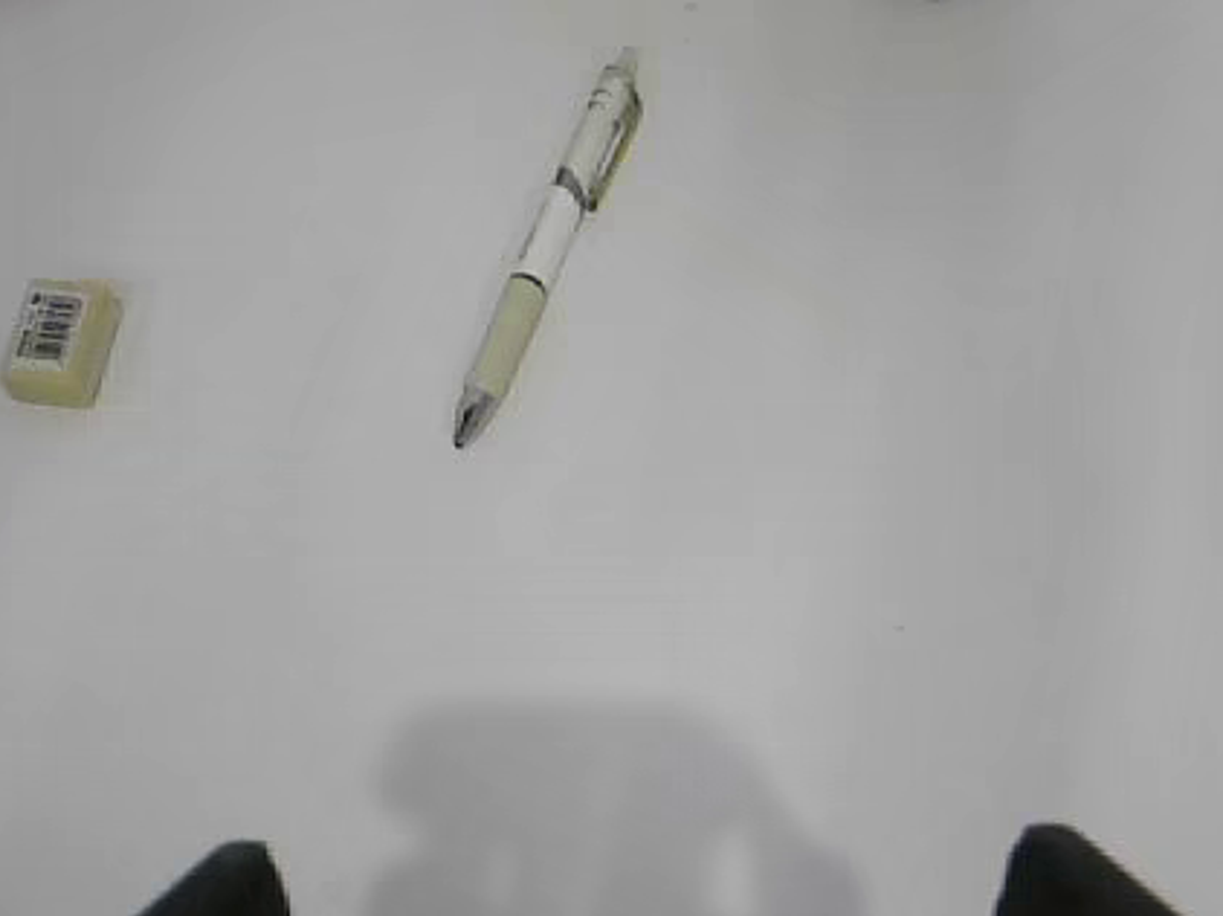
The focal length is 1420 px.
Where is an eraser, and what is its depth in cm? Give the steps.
Pixel: (62, 340)
Edge pixels: (43, 403), (80, 281)
Apparent size = sqrt((80 - 43)^2 + (403 - 281)^2) = 127 px
Physical size: about 3.4 cm
Distance from the camera = focal length * physical size / apparent size = 1420 * 3.4 / 127 = 38.0 cm
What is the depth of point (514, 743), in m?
0.336
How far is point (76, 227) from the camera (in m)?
0.395
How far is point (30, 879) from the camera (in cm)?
31.9
